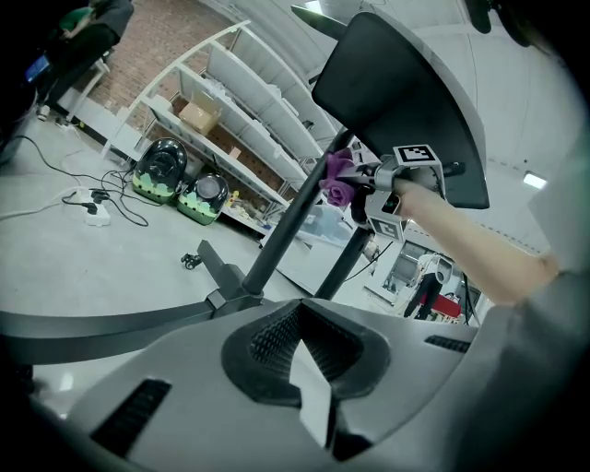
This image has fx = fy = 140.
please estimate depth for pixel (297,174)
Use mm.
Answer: 1735mm
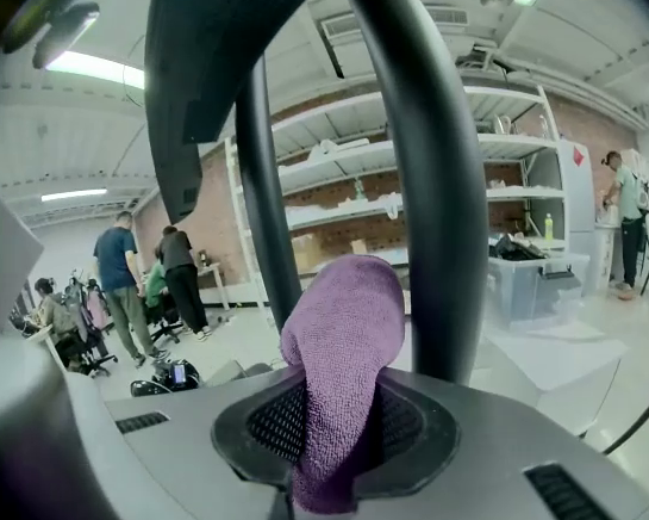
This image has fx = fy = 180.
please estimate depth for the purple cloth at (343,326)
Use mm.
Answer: 86mm
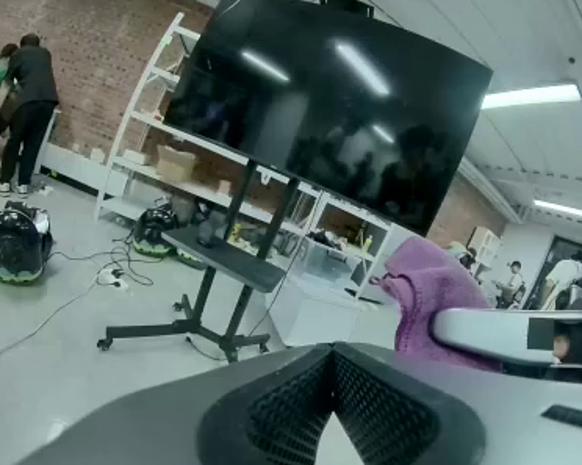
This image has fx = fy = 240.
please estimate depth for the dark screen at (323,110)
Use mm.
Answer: 804mm
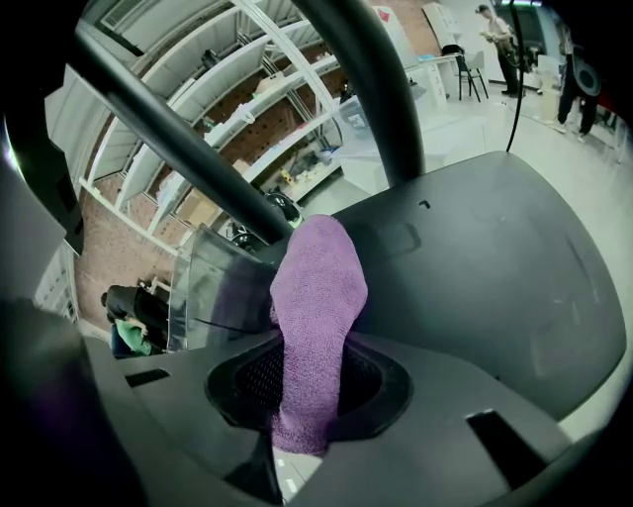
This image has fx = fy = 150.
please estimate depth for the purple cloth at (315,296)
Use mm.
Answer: 83mm
